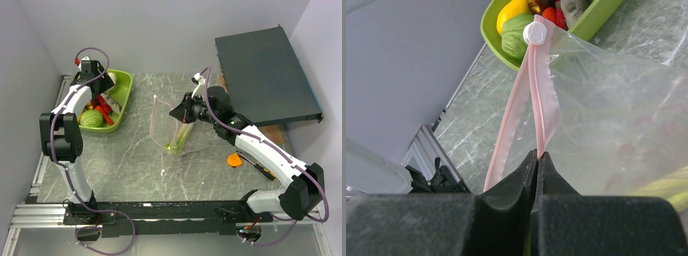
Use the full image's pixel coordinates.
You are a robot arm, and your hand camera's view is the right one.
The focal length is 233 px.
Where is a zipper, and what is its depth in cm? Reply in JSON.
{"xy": [541, 106], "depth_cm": 15.3}
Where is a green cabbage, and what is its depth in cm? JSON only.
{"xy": [514, 37], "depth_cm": 47.6}
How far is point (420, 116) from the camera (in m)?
0.72
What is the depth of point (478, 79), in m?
0.65
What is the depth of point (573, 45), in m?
0.47
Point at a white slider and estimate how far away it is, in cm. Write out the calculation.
Pixel: (535, 33)
Opposite edges: (534, 21), (534, 45)
Size in the image = 45 − 21 = 24 px
True size ≈ 1.6 cm
Distance = focal length × true size ÷ size in the image = 233 × 1.6 ÷ 24 = 15.5 cm
